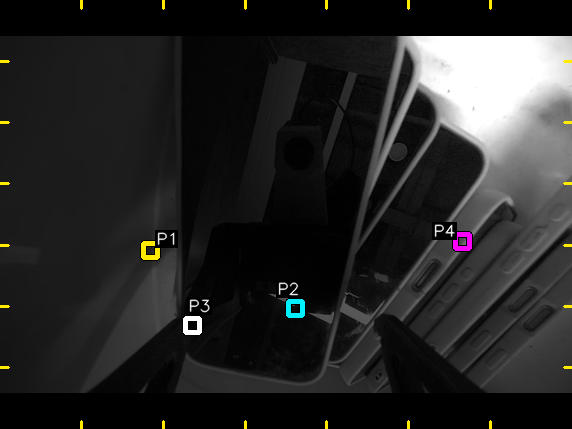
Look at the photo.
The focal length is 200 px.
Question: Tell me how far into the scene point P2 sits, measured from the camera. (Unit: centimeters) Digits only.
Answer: 9

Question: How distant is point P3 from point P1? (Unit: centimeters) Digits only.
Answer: 4

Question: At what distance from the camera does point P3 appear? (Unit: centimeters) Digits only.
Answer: 10

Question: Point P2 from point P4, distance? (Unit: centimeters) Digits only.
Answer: 9

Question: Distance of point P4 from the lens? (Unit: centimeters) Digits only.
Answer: 10

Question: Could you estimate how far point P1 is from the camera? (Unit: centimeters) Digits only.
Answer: 11

